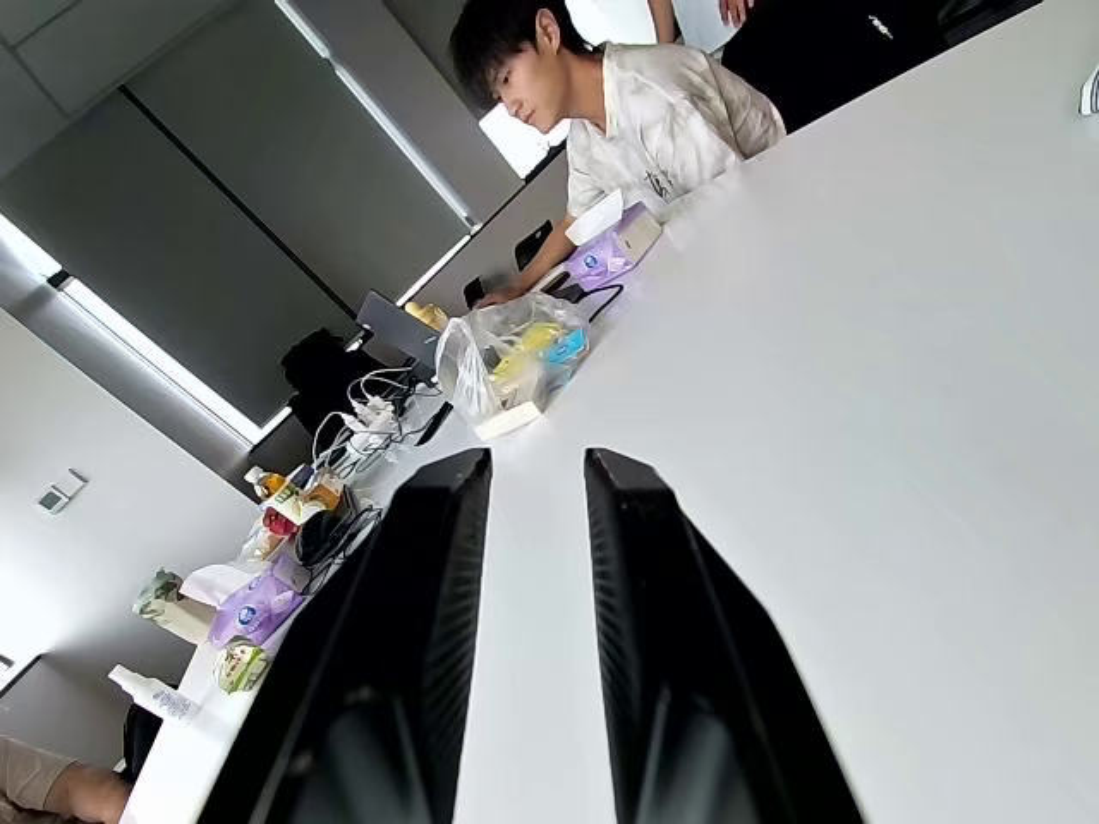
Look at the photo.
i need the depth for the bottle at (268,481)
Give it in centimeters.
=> About 91.8 centimeters.
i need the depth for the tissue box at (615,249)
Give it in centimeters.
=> About 75.7 centimeters.
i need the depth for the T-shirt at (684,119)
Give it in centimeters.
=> About 87.3 centimeters.
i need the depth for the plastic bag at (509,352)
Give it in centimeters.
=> About 62.3 centimeters.
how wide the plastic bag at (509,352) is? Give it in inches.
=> About 7.3 inches.
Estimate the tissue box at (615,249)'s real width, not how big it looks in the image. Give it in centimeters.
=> About 6.5 centimeters.
